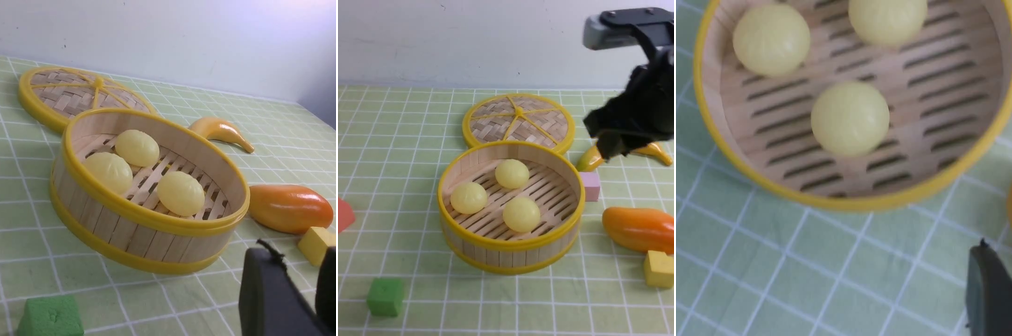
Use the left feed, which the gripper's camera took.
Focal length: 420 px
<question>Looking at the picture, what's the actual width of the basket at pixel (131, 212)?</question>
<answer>18.9 cm, roughly.</answer>
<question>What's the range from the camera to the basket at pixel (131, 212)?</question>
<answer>The depth is 37.3 cm.</answer>
